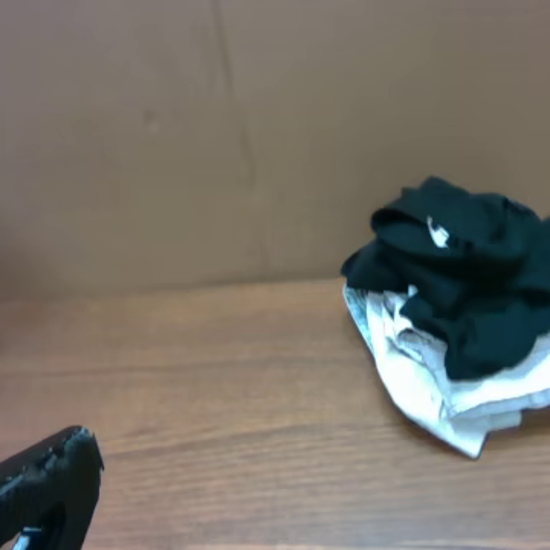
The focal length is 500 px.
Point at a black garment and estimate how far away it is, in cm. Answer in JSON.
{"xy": [498, 283], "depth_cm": 45.1}
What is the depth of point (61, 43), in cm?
52.0
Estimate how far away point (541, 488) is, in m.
0.41
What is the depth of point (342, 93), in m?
0.56
